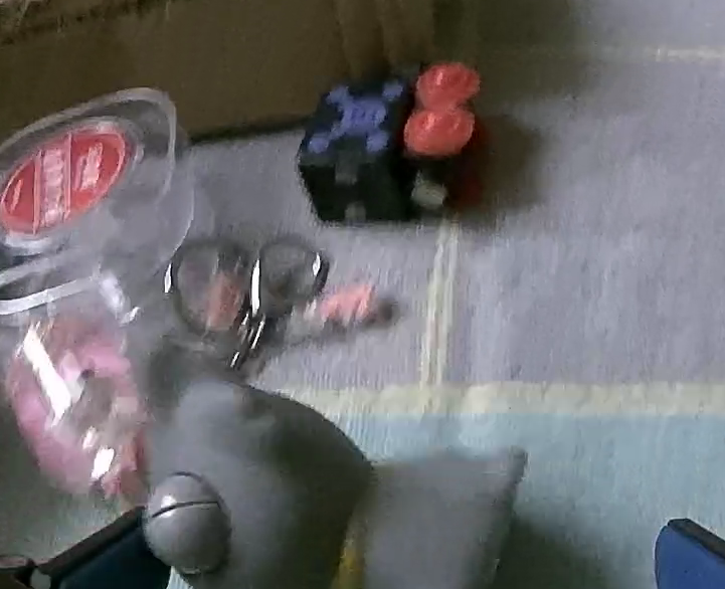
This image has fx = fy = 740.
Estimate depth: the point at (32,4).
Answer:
21.6 cm
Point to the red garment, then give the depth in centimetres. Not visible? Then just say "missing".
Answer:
missing
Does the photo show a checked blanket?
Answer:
yes
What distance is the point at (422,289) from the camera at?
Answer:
20.5 cm
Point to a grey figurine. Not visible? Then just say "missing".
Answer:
(282,492)
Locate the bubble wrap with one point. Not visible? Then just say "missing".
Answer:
missing
